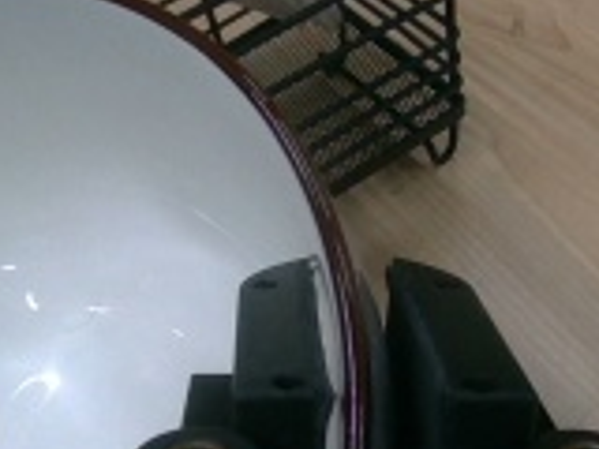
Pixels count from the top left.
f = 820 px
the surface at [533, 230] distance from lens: 0.262 meters
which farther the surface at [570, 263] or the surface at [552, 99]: The surface at [552, 99]
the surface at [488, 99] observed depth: 0.300 meters
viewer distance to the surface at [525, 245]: 0.259 meters
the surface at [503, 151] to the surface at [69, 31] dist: 0.196 meters
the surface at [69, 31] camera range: 0.115 meters
